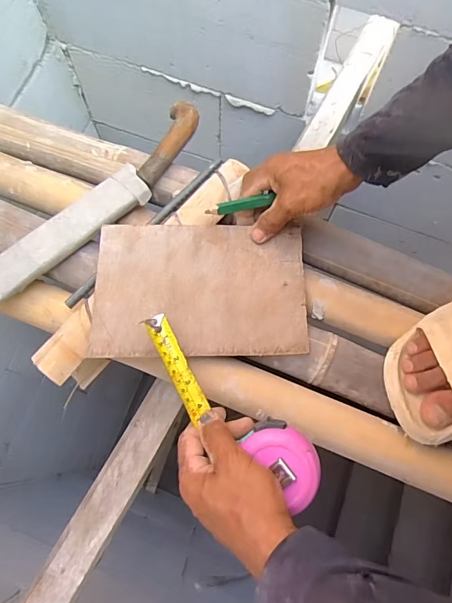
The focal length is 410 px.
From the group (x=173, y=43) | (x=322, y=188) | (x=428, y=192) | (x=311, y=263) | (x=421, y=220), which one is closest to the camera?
(x=322, y=188)

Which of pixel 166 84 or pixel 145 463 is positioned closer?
pixel 145 463

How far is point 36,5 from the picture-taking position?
716 millimetres

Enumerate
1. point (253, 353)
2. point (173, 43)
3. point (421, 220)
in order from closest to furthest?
point (253, 353), point (173, 43), point (421, 220)

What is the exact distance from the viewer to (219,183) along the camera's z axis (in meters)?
0.516

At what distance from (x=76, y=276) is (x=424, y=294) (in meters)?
0.425

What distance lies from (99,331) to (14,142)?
320 millimetres

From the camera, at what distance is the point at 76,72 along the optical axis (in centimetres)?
85.1

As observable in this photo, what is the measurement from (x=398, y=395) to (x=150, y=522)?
1273mm

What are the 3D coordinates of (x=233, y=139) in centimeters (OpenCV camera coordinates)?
(1.5, -33.0, 83.4)

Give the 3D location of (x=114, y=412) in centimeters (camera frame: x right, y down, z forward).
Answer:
(-46.7, 46.5, 171.6)

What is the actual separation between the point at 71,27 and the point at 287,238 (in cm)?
61.1

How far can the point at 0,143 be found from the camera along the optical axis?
56.9 cm

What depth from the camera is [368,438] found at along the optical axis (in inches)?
17.55

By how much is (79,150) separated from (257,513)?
0.492 m

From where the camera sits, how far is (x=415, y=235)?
0.894 metres

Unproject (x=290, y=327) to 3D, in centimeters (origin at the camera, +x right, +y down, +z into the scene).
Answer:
(7.4, 3.0, 46.9)

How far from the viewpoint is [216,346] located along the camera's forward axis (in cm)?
45.3

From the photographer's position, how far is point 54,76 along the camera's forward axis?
84.1cm

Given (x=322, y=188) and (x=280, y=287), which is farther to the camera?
(x=280, y=287)

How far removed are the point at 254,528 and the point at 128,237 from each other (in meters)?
0.323

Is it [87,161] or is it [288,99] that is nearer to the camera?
[87,161]

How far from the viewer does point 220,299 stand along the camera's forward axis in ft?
1.527
